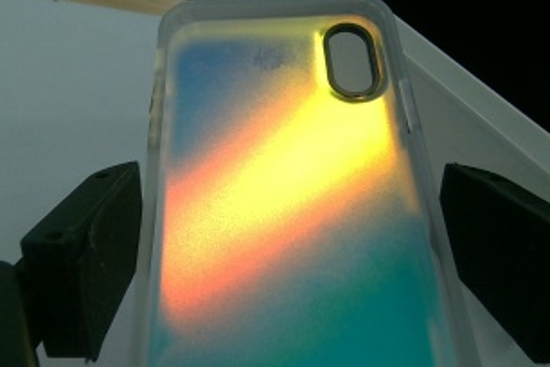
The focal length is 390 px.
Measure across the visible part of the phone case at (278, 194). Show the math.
Physical size: about 6.5 cm
Edge pixels: (146, 194), (434, 194)
Size in the image = 434 - 146 = 288 px
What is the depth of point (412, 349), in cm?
7.3
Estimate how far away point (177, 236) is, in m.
0.083
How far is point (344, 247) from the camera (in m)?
0.082
